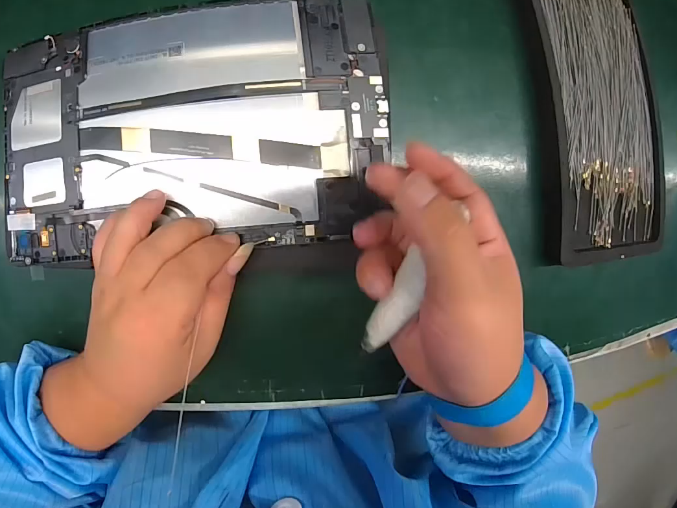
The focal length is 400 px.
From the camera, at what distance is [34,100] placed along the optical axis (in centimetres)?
18.0

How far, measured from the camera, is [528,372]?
0.175 meters

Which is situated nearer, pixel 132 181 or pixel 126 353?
pixel 126 353

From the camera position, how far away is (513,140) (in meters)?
0.267

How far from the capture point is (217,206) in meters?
0.213

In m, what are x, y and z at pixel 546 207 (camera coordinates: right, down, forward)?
(0.163, -0.034, 0.276)

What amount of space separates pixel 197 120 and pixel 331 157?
7.8 cm

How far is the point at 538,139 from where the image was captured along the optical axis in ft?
0.875

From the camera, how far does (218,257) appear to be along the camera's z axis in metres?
0.187

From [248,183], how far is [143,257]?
7.2cm

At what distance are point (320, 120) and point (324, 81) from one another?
0.073ft

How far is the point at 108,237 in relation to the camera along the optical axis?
17.6cm

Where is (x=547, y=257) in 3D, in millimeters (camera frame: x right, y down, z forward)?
(166, 3, 283)

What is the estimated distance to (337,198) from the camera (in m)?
0.222

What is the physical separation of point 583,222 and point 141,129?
32.1 cm

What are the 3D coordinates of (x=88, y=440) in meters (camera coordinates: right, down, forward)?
(-0.136, 0.110, 0.176)

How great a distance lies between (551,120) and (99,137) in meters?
0.304

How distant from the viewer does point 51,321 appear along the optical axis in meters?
0.224

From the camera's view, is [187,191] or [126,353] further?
[187,191]

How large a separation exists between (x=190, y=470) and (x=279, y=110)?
213 millimetres
